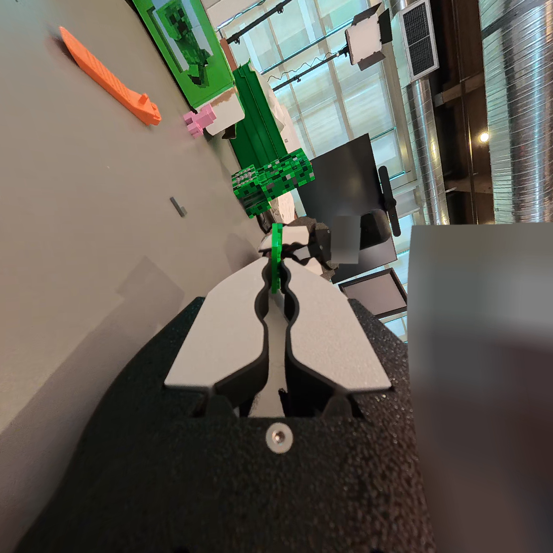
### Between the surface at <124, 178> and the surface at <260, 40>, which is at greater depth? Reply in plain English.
Of the surface at <124, 178> and the surface at <260, 40>, the one with the larger depth is the surface at <260, 40>.

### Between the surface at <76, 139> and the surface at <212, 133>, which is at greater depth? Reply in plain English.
Of the surface at <76, 139> and the surface at <212, 133>, the one with the larger depth is the surface at <212, 133>.

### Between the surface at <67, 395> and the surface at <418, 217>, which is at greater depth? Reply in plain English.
Of the surface at <67, 395> and the surface at <418, 217>, the one with the larger depth is the surface at <418, 217>.

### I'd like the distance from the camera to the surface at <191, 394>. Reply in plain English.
The range from the camera to the surface at <191, 394> is 6.2 centimetres.

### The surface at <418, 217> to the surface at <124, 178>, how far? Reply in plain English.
distance from the surface at <418, 217> to the surface at <124, 178> is roughly 510.3 centimetres

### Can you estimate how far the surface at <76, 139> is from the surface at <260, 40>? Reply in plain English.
The surface at <260, 40> and the surface at <76, 139> are 467.3 centimetres apart.

